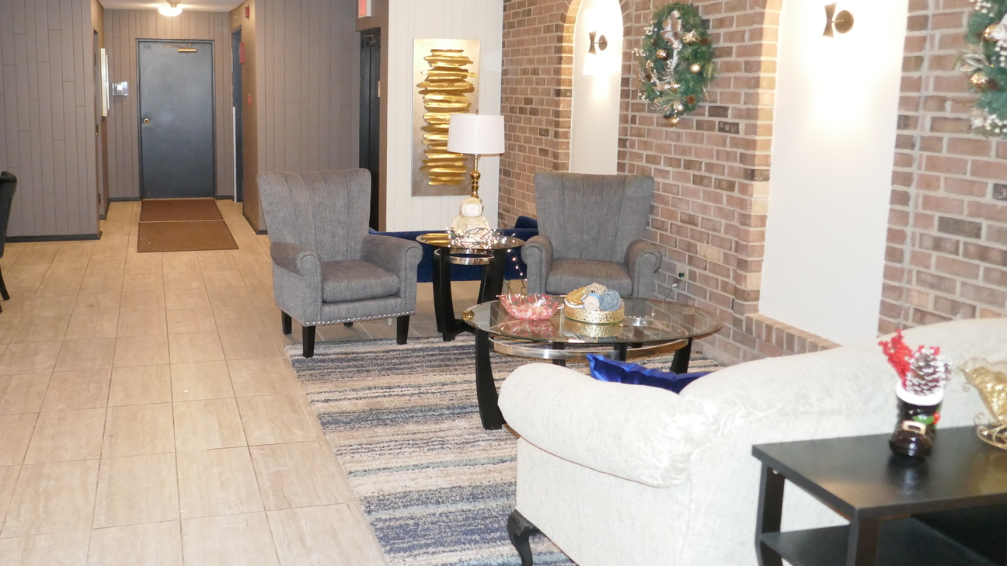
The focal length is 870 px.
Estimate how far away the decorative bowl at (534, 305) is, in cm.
425.8
